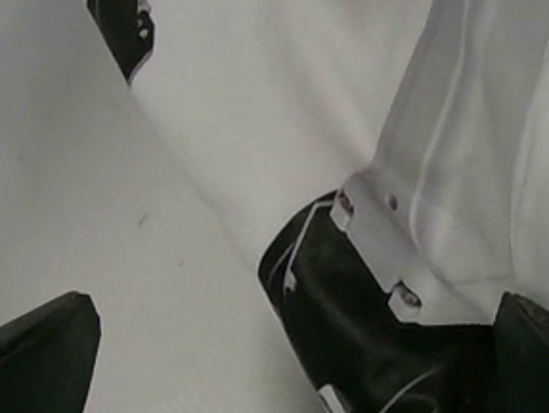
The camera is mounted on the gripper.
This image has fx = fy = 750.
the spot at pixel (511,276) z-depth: 14 cm.
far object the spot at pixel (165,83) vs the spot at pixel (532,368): The spot at pixel (165,83).
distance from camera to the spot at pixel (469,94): 15 cm.
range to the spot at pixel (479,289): 14 cm.
